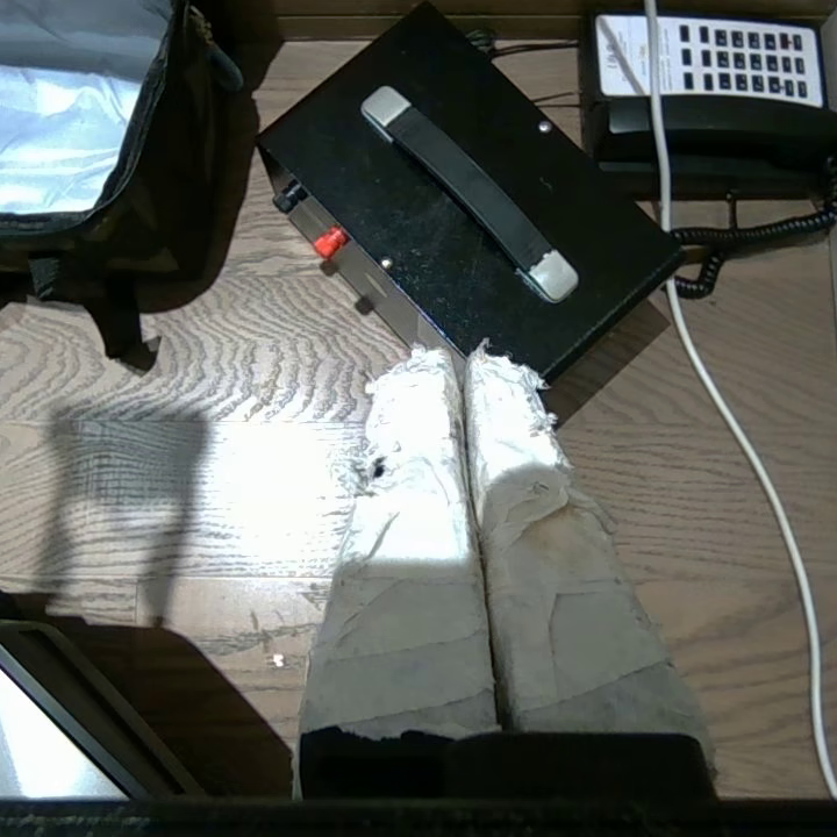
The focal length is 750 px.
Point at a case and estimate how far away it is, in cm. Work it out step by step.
Position in the image: (459, 210)
Edges: (331, 74), (593, 344)
Apparent span = sqrt((593 - 331)**2 + (344 - 74)**2) = 376 px
True span ~ 27.8 cm
Distance from the camera = focal length * true span / apparent span = 750 * 27.8 / 376 = 55.5 cm
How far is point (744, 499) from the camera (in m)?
0.643
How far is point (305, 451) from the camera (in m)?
0.652
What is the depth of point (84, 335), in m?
0.672
